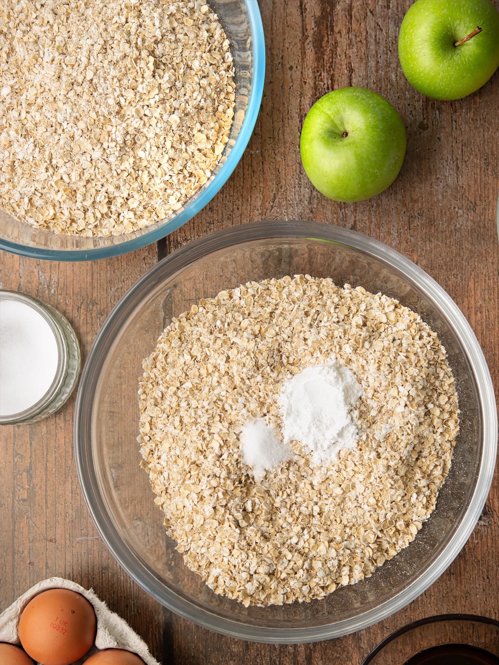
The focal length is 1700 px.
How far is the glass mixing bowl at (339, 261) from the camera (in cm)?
101.6
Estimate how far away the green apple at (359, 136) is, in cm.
98.6
